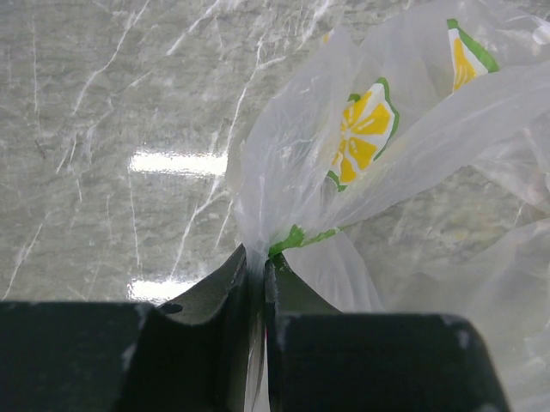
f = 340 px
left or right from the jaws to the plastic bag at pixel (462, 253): Right.
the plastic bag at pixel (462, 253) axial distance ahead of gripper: 9.1cm.
